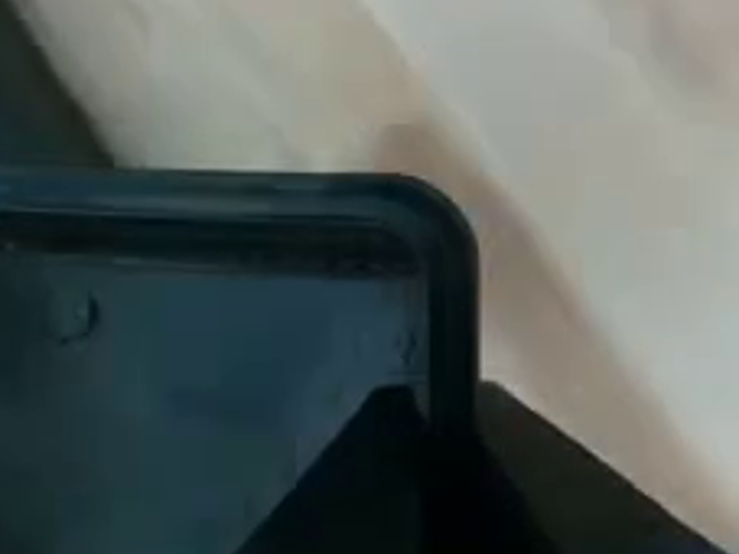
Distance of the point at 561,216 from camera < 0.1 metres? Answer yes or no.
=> No.
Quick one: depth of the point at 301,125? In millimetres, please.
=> 273
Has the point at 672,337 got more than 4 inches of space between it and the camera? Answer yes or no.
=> Yes.
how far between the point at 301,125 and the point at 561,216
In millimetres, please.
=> 71
